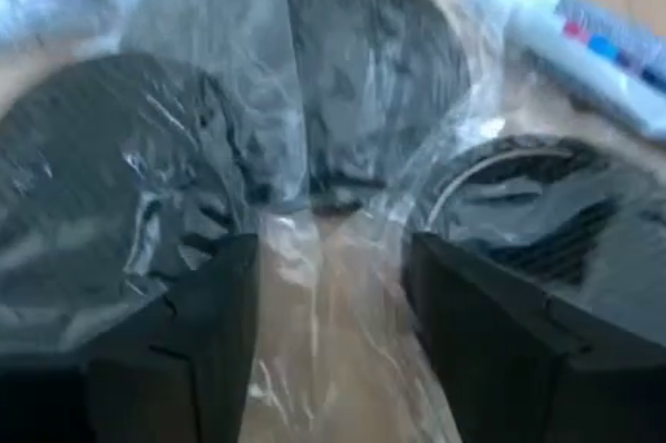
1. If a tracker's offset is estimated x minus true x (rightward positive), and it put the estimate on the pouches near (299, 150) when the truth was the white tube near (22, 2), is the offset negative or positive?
positive
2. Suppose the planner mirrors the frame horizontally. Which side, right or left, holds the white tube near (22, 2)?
right
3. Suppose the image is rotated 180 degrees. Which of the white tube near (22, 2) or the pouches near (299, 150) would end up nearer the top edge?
the pouches
